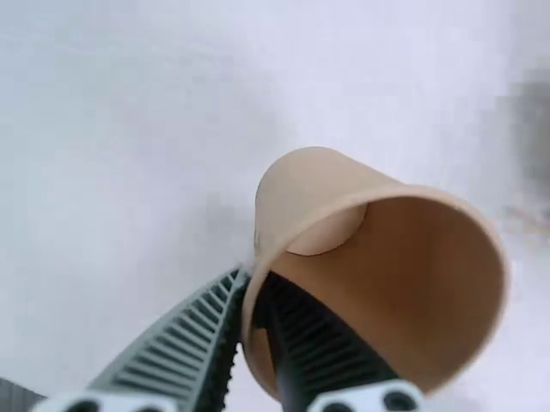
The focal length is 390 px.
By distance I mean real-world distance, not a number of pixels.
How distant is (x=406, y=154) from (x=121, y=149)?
0.691 feet

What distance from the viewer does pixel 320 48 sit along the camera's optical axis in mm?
265

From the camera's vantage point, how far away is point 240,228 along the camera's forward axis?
303 millimetres

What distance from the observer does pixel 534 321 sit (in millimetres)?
268

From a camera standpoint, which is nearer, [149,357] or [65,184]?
[149,357]

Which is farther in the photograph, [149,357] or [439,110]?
[439,110]

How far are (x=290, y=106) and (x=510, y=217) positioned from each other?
0.550ft

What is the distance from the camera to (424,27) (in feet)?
0.83

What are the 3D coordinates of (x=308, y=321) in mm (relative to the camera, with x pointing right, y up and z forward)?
(12, -33, 108)

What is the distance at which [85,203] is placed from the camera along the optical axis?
1.034 feet

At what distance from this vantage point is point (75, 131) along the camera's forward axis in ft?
1.00

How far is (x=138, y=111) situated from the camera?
295 millimetres

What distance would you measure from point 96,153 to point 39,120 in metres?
0.05

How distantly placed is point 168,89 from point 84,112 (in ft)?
0.23

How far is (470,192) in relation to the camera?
26.7cm

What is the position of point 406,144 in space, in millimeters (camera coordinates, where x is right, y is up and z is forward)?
(96, 40, 269)

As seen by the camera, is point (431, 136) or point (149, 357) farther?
point (431, 136)

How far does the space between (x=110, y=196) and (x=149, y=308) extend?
9.6cm

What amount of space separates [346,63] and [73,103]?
206mm

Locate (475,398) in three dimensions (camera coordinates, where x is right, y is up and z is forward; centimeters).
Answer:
(15.1, -14.2, 28.2)

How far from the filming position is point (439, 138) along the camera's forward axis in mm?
264
